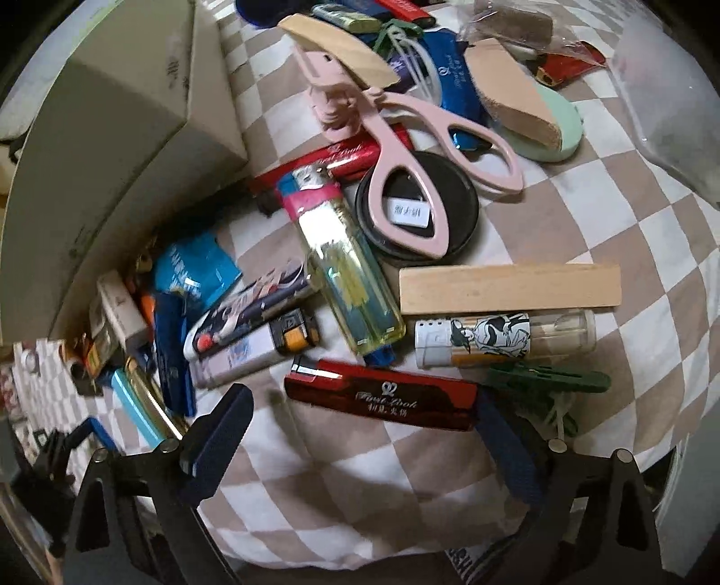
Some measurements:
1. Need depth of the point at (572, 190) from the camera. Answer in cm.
9 cm.
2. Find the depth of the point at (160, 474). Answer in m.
0.05 m.
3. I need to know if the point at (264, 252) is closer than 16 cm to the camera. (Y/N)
Y.
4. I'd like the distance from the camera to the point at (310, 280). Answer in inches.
4 in.
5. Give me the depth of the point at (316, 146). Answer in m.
0.12 m.
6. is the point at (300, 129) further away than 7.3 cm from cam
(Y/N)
Y.
